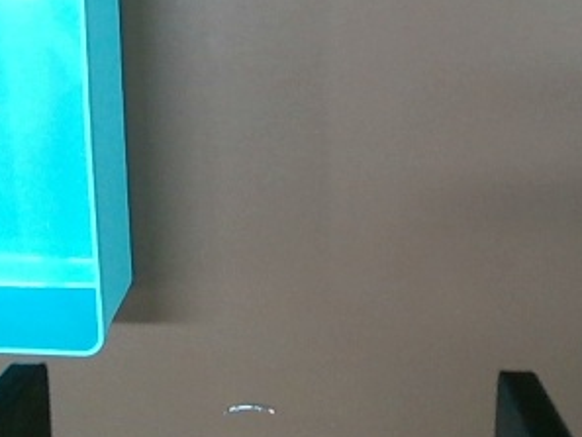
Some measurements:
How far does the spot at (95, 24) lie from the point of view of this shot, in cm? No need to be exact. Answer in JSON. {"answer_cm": 52}
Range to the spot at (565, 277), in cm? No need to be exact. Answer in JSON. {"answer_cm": 61}
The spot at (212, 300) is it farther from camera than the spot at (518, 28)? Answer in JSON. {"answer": true}
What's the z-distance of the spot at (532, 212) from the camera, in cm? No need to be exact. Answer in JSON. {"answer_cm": 60}
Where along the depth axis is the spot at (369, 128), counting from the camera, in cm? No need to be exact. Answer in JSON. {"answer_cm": 59}
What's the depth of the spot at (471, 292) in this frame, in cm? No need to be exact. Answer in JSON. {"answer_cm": 62}
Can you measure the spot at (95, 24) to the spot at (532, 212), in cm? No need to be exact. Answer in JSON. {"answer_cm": 36}
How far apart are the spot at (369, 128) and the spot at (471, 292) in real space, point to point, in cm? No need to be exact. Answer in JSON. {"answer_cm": 16}
